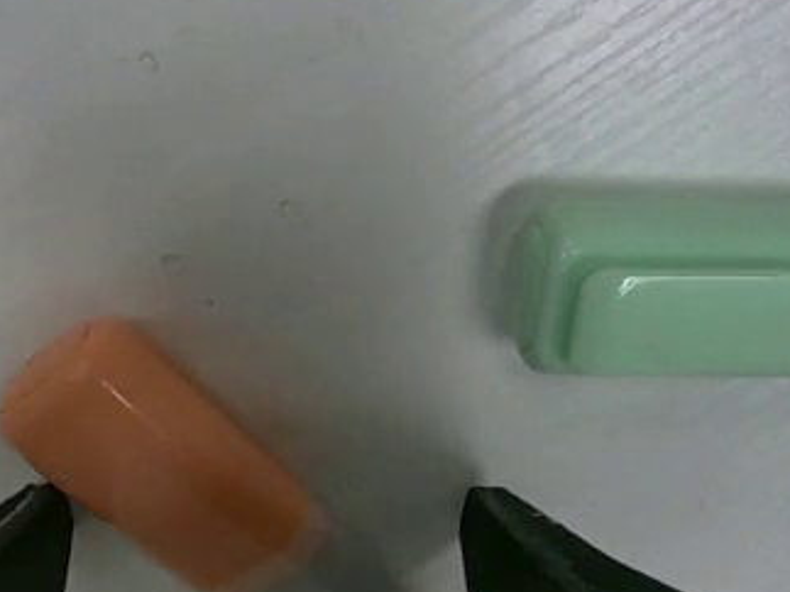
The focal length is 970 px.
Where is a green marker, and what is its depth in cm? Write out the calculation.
Pixel: (678, 282)
Edges: (781, 199), (781, 375)
Size in pixels = 375 - 199 = 176 px
Physical size ≈ 2.3 cm
Distance from the camera = focal length * physical size / size in pixels = 970 * 2.3 / 176 = 12.7 cm
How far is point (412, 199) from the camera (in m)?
0.126
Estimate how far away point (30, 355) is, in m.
0.137
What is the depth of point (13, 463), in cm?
14.6
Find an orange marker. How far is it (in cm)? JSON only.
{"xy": [103, 417], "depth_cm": 12.7}
